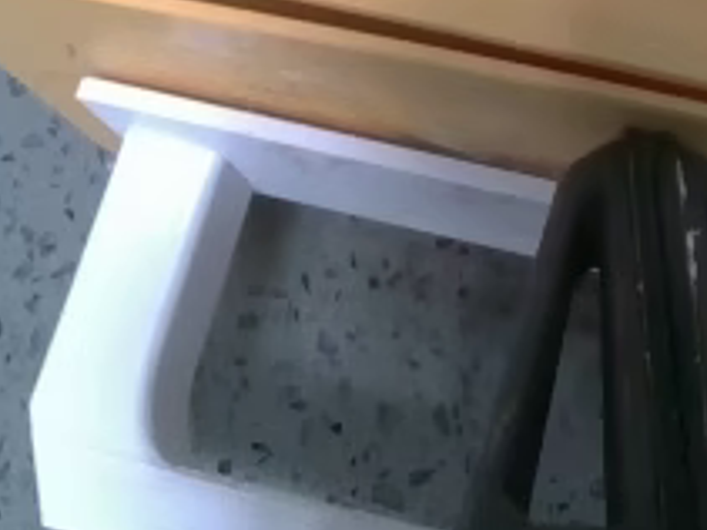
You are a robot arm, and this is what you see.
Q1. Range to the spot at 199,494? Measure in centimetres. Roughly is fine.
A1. about 14 cm

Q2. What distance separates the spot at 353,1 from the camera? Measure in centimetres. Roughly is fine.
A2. about 12 cm

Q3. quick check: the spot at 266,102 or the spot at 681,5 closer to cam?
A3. the spot at 681,5

